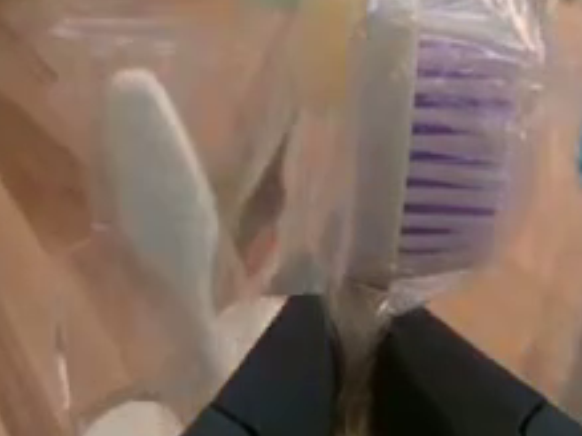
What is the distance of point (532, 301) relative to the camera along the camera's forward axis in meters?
0.294

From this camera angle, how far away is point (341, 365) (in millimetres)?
92

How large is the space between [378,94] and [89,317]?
26.1cm

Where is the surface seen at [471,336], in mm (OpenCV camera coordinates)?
(60, 39, 290)

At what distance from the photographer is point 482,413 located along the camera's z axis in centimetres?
7.4

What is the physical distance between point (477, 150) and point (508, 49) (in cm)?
1.2

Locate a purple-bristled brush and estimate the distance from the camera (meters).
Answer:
(455, 155), 0.099 meters

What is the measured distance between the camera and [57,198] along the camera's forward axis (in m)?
0.394

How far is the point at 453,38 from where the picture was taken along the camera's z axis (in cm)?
9.7

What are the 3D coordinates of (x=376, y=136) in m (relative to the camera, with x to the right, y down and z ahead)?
(0.009, -0.009, 0.095)

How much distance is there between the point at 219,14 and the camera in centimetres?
48.5

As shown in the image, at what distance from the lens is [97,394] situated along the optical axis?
0.307 meters

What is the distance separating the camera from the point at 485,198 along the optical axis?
102 millimetres
